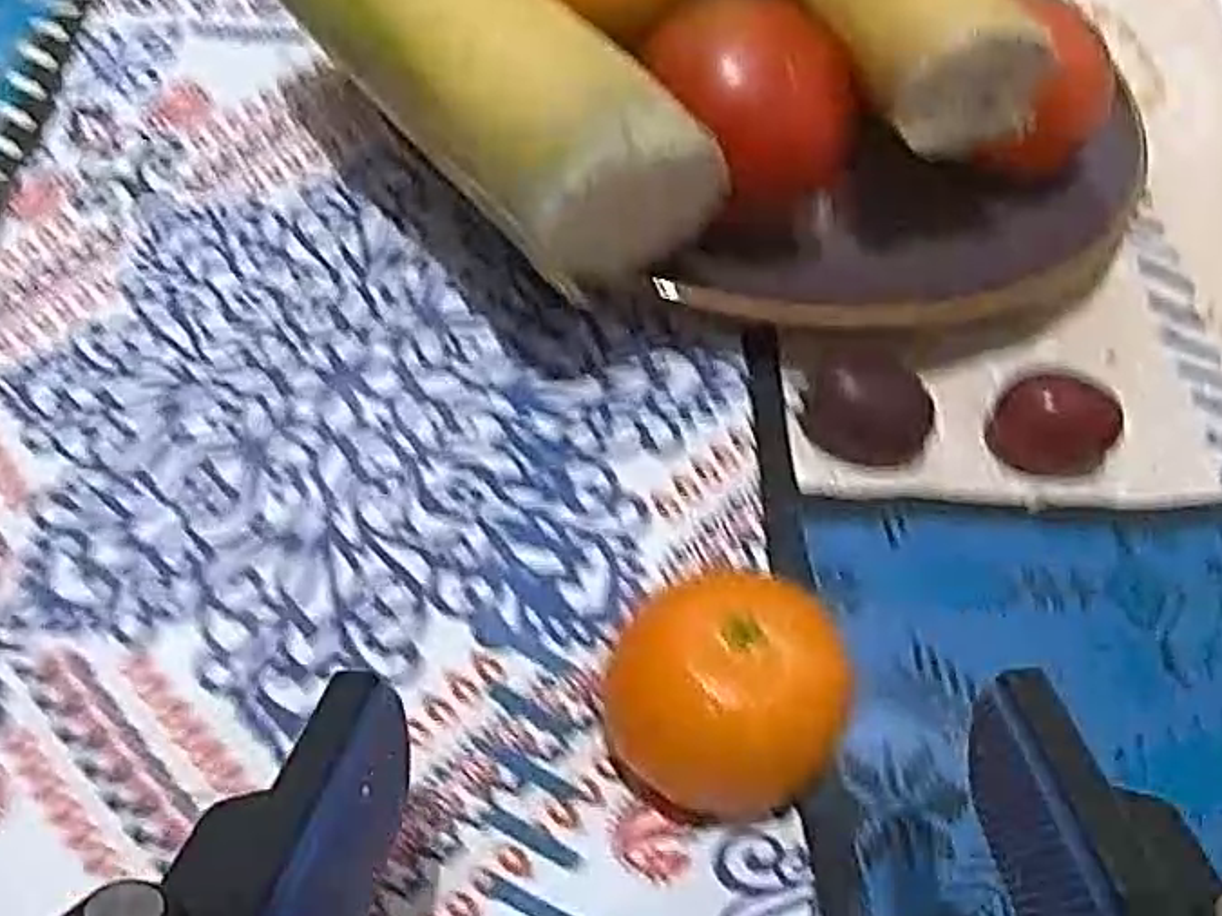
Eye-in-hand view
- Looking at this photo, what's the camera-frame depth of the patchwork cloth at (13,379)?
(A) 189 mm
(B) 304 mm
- A
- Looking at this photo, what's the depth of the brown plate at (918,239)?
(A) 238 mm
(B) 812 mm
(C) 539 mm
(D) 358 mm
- A
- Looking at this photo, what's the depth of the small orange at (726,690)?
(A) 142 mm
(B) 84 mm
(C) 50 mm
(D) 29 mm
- A
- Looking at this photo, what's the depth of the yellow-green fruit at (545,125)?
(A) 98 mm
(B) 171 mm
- B
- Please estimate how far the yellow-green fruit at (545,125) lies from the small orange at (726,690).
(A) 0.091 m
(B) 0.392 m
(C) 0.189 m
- A
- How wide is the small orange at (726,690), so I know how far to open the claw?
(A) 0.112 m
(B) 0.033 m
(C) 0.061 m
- B
